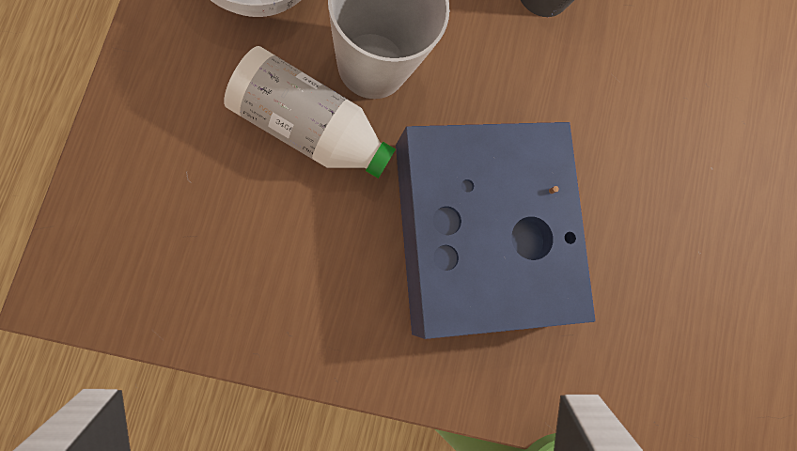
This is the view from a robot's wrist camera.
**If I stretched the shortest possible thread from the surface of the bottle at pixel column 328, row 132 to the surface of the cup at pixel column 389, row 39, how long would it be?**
About 1.8 centimeters

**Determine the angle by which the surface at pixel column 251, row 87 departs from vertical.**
About 65°

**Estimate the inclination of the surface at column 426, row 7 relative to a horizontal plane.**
About 83°

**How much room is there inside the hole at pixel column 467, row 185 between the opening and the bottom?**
About 0.4 centimeters

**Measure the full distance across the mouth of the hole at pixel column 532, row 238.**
About 3.7 centimeters

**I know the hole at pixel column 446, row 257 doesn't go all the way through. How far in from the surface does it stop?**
About 0.5 centimeters

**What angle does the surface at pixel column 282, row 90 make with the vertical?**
About 87°

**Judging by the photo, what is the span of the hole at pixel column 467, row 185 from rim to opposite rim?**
About 1.1 centimeters

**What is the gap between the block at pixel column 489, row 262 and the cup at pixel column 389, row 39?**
About 4.0 centimeters

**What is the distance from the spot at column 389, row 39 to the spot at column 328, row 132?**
About 13.8 centimeters

